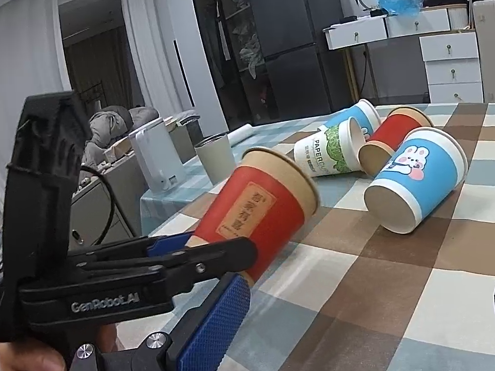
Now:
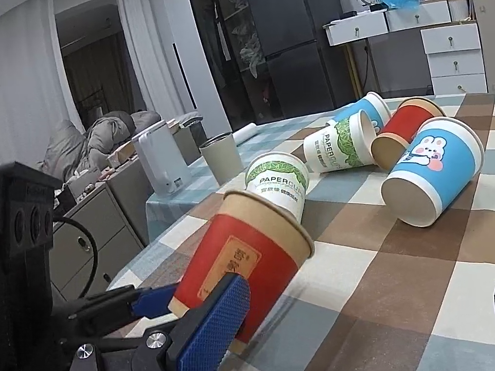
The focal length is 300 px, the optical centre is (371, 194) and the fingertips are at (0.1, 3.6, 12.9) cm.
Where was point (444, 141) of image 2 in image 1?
[427, 151]
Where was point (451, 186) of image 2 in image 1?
[432, 195]
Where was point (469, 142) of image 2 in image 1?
[452, 153]
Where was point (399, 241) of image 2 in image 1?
[380, 246]
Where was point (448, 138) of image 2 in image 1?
[431, 148]
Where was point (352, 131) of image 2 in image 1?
[341, 138]
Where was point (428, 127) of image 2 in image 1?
[413, 137]
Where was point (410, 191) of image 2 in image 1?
[391, 199]
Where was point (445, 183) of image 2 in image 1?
[426, 192]
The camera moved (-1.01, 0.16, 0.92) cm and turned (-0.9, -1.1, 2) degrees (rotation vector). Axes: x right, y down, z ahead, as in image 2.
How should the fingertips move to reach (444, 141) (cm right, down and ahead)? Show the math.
In image 1: (427, 151)
Lens distortion: too large to triangulate
Estimated depth ≈ 25.4 cm
Right of the camera ≈ 6.4 cm
Down from the camera ≈ -4.6 cm
From the fingertips = (right, down, depth) - fingertips = (6.4, -4.6, 25.4) - (0.1, 3.6, 12.9) = (6.3, -8.2, 12.5) cm
Between the fingers? no
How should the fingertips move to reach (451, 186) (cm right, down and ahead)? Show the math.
In image 1: (432, 195)
Lens distortion: too large to triangulate
Estimated depth ≈ 24.7 cm
Right of the camera ≈ 6.8 cm
Down from the camera ≈ -0.7 cm
From the fingertips = (right, down, depth) - fingertips = (6.8, -0.7, 24.7) - (0.1, 3.6, 12.9) = (6.7, -4.3, 11.8) cm
Between the fingers? no
